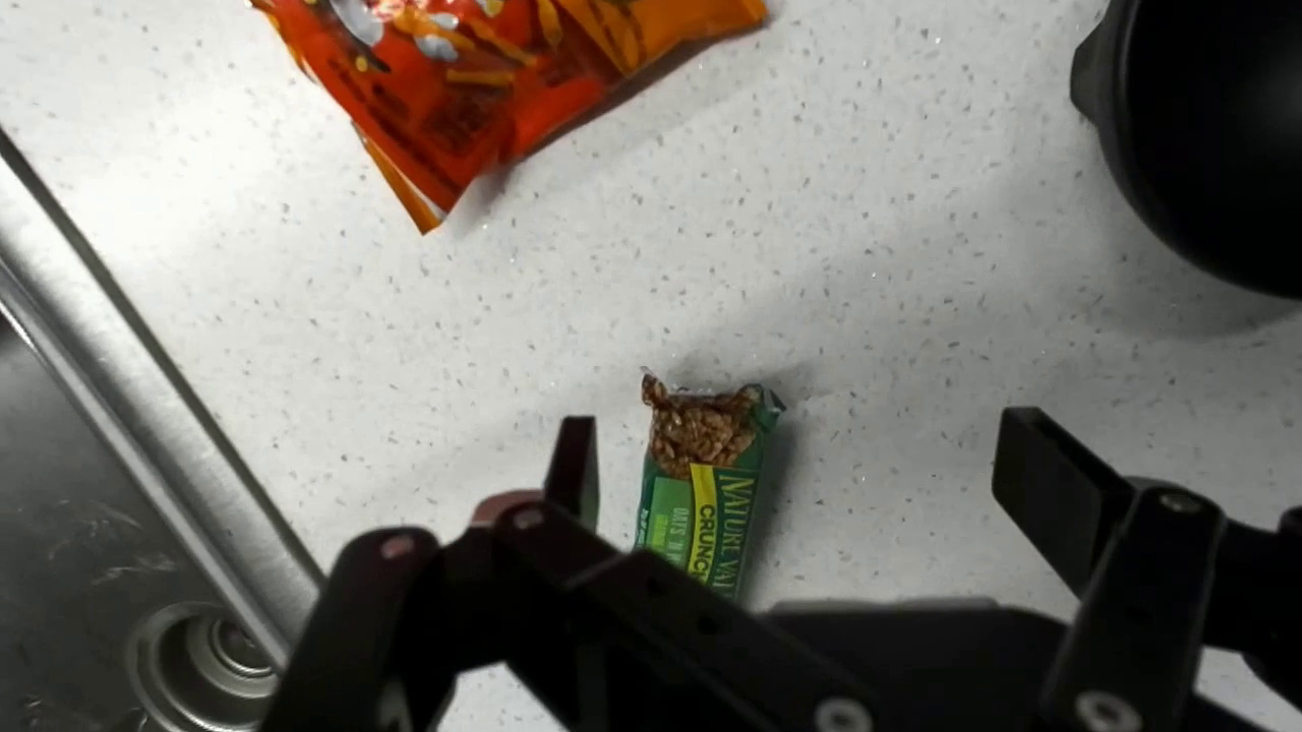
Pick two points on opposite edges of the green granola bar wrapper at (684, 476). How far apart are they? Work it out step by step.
Real size ≈ 3.9 cm
Edge pixels: (644, 466), (754, 494)
Apparent size = √((754 − 644)² + (494 − 466)²) = 114 px
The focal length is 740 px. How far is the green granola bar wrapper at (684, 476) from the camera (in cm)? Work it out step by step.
Depth = focal length × real size ÷ apparent size = 740 × 3.9 ÷ 114 = 25.3 cm
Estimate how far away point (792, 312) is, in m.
0.26
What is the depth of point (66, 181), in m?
0.27
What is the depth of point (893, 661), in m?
0.09
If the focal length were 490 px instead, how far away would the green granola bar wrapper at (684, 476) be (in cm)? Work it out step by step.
Depth = focal length × real size ÷ apparent size = 490 × 3.9 ÷ 114 = 16.8 cm
